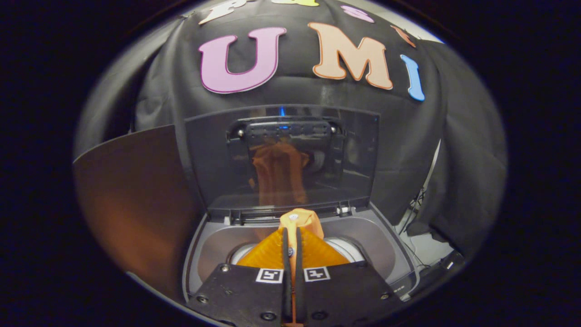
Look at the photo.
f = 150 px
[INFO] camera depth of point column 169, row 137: 17.5 centimetres
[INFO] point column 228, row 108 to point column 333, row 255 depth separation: 29.9 centimetres
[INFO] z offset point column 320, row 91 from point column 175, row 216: 19.0 centimetres
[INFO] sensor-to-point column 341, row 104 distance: 39.9 centimetres
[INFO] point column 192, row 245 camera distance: 18.3 centimetres
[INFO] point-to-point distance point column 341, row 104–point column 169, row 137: 44.9 centimetres
